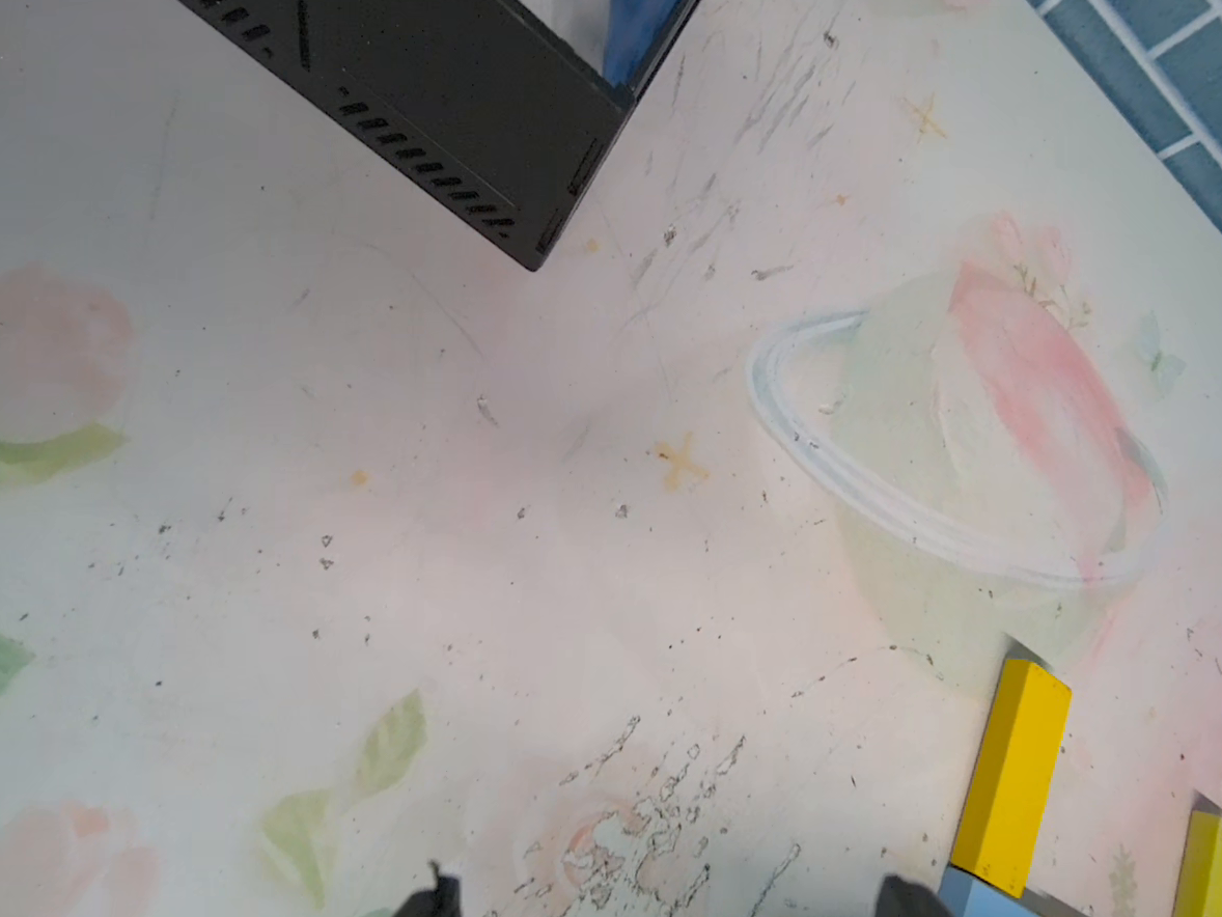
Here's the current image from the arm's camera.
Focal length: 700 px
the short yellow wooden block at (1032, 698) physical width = 34 millimeters
